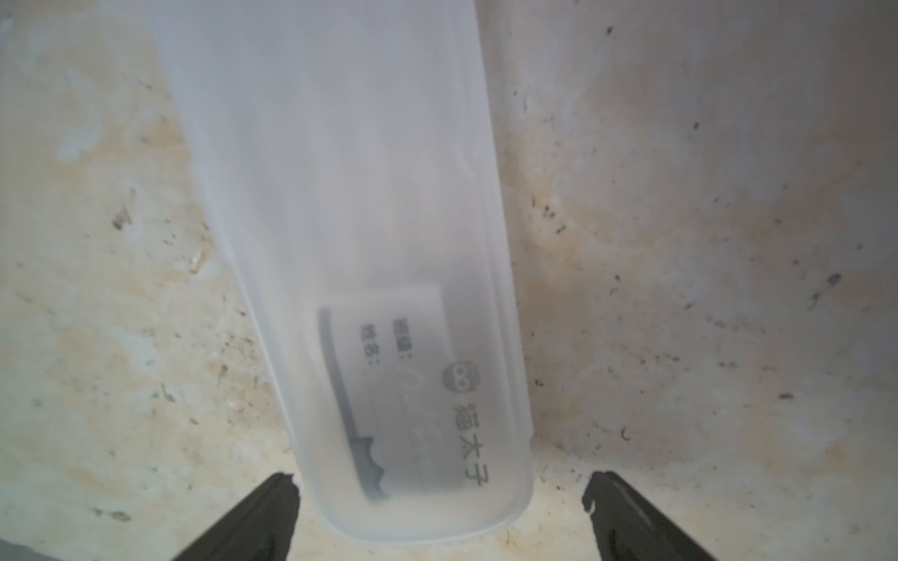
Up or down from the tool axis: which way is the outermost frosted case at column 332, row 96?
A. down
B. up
B. up
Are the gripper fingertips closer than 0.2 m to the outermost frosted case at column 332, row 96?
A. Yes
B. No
A. Yes
